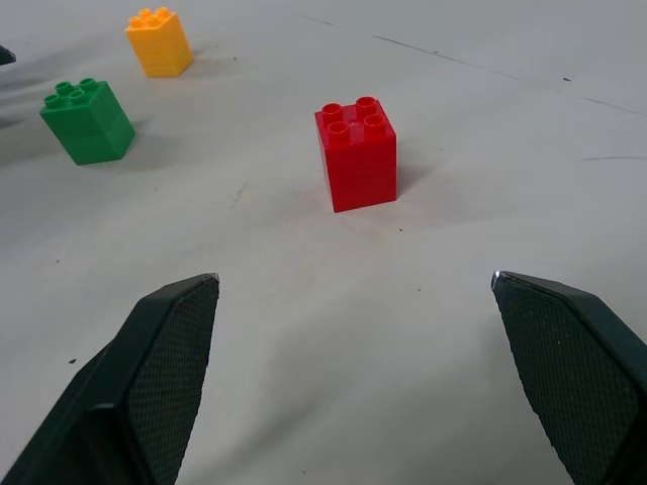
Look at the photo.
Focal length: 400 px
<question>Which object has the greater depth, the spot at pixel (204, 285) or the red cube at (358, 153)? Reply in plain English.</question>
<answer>Seen from the camera, of the spot at pixel (204, 285) and the red cube at (358, 153) the further one is the red cube at (358, 153).</answer>
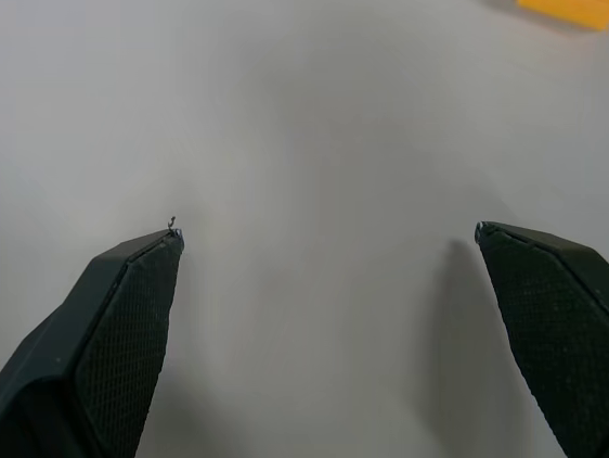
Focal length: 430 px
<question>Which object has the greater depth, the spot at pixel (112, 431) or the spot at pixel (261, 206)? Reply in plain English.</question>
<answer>Seen from the camera, of the spot at pixel (112, 431) and the spot at pixel (261, 206) the further one is the spot at pixel (261, 206).</answer>
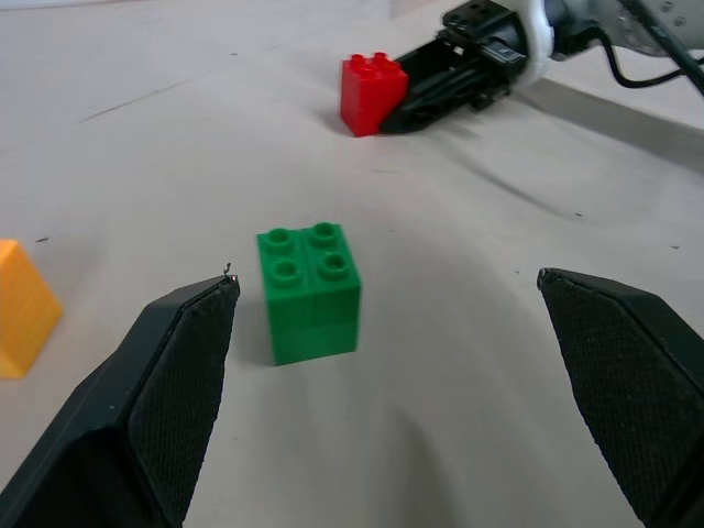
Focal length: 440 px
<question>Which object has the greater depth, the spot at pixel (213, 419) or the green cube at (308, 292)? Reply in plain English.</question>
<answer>Seen from the camera, of the spot at pixel (213, 419) and the green cube at (308, 292) the further one is the green cube at (308, 292).</answer>
